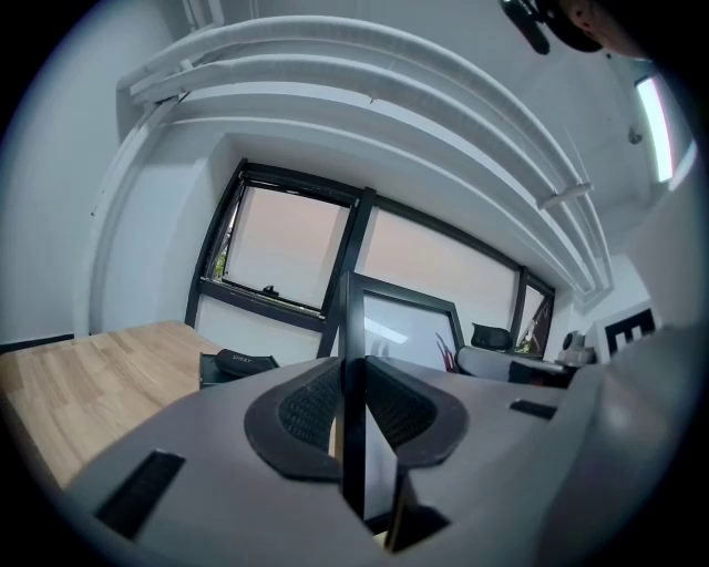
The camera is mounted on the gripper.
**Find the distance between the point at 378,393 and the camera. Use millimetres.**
It's 96 mm away.

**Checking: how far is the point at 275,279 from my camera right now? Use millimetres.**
It's about 1067 mm away.

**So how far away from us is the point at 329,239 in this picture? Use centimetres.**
Roughly 109.1 cm.

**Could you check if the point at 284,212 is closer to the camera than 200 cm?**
yes

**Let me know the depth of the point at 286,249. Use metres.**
Estimated at 1.064 m.

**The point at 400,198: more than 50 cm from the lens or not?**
yes

